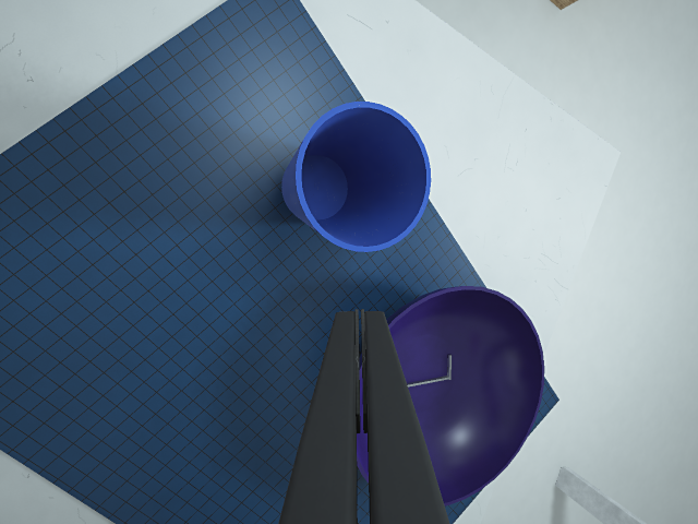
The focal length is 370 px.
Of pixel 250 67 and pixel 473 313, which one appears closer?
pixel 250 67

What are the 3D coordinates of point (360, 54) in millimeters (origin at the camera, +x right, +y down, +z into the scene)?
(9, -165, 297)

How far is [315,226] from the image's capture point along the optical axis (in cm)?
19.6

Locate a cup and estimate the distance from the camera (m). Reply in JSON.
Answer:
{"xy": [359, 177], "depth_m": 0.282}

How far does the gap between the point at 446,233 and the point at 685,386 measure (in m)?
2.525

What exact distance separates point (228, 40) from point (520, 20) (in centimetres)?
148.5

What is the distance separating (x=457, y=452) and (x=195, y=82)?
1.244 ft

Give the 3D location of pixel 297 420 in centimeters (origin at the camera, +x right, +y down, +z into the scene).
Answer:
(-4.4, 13.5, 31.8)

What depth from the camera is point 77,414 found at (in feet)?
0.851

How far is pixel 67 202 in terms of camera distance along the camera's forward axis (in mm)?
241

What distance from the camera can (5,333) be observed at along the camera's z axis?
23.9 cm

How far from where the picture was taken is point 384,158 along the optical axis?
0.802 feet

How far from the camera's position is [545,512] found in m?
1.764

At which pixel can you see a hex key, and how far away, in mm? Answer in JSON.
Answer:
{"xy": [435, 379], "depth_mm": 355}

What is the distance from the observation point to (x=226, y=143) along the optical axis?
0.270 m

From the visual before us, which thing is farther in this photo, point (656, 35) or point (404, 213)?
point (656, 35)

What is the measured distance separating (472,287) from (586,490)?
1905 mm

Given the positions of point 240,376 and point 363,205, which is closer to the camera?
point 363,205

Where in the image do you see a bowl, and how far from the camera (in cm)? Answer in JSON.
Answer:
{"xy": [478, 388], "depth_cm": 36.9}

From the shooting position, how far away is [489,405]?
14.34 inches
